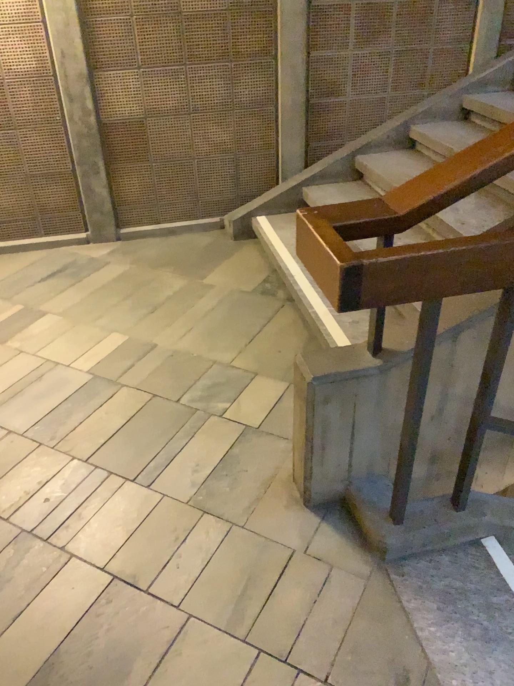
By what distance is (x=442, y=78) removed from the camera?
11.5 ft

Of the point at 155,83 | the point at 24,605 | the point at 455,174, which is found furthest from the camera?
the point at 155,83

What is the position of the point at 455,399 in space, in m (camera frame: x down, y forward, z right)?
(0.18, 1.66, 0.58)

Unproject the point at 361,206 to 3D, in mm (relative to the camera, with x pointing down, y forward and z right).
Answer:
(-309, 1367, 253)

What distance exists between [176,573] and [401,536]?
0.64 metres

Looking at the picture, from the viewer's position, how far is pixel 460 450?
5.73 ft

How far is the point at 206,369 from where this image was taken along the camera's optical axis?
7.90 ft

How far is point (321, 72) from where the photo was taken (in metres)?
3.32

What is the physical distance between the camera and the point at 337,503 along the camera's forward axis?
1.77 m

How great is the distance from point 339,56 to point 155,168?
4.12 ft

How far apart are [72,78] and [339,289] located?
256cm

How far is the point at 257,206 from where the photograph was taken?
3559mm

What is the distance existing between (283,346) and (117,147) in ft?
5.38

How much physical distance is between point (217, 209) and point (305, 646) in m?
2.73

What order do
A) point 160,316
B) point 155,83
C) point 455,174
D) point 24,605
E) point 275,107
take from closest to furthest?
point 455,174 < point 24,605 < point 160,316 < point 155,83 < point 275,107

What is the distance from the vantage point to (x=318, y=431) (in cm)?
162

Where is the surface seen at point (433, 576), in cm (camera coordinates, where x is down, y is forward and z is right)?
(66, 157, 49)

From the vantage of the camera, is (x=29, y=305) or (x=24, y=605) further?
(x=29, y=305)

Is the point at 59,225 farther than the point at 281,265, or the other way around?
the point at 59,225

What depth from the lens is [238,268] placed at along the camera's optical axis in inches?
126

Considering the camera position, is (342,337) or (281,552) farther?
(342,337)

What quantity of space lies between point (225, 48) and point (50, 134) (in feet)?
3.53

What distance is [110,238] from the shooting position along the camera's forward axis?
11.6 ft
